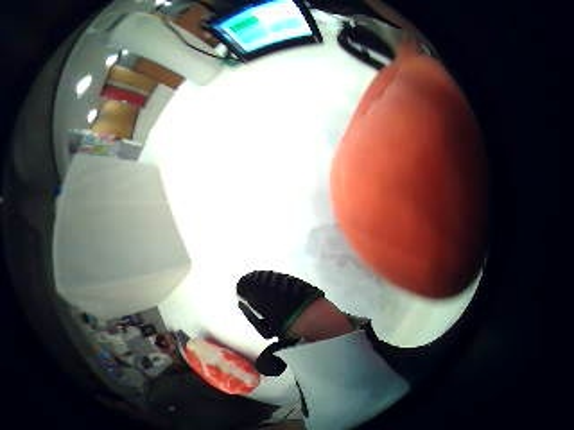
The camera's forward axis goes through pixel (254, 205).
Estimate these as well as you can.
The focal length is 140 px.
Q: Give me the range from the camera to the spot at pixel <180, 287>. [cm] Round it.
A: 24 cm
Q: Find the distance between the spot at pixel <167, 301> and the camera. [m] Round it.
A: 0.29 m
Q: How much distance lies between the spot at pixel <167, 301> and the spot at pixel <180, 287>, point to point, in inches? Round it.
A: 5 in
